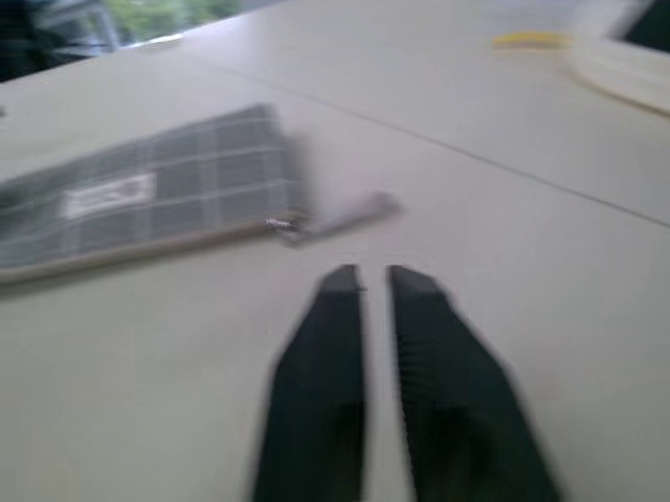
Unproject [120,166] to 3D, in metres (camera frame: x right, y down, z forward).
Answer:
(-0.136, -0.055, 0.267)

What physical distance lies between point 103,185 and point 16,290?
0.076 meters

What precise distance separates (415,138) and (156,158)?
0.572ft

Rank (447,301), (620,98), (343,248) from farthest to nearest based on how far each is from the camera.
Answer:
1. (620,98)
2. (343,248)
3. (447,301)

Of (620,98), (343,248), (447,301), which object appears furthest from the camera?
(620,98)

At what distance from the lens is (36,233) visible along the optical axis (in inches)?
9.09

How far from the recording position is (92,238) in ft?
0.728

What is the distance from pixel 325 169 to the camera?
27.1 centimetres

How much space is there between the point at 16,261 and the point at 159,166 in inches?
3.70

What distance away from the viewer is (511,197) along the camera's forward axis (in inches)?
9.08

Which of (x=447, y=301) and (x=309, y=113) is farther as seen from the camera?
(x=309, y=113)

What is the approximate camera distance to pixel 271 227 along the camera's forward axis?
8.75 inches

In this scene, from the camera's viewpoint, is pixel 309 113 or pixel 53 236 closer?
pixel 53 236

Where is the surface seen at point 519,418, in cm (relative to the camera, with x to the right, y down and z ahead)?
(2.8, 2.5, 6.1)

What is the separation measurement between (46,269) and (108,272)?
29 millimetres

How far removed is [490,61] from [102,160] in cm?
34.0

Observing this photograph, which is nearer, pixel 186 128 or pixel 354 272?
pixel 354 272

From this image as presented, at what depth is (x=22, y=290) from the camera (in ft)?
0.717

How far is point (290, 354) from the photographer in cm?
6.9

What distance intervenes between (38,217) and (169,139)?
0.303 ft

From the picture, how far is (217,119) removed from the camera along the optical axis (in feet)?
0.948

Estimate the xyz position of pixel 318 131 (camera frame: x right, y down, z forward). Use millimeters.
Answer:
(-9, -91, 315)

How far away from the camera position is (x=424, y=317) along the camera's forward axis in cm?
7.4
